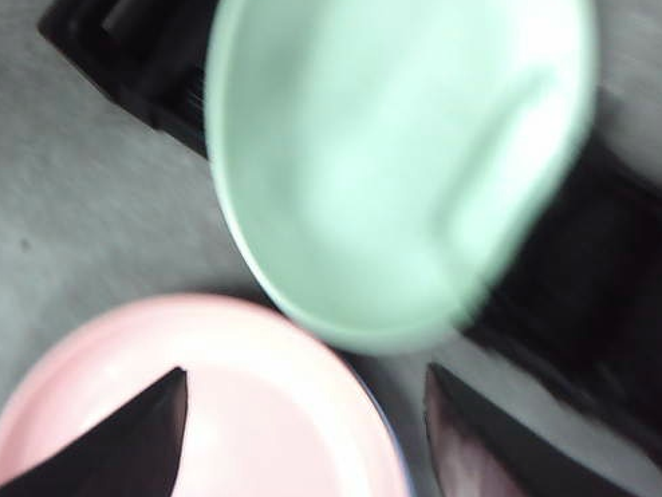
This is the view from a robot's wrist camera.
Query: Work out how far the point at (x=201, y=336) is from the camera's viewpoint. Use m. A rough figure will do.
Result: 0.31 meters
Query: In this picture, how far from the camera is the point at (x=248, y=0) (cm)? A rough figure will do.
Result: 20 centimeters
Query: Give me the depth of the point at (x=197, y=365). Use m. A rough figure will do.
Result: 0.31 meters
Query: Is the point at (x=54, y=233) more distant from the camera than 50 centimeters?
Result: no
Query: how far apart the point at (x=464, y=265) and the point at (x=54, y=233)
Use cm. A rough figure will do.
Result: 23 centimeters
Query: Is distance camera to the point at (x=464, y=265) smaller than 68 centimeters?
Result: yes
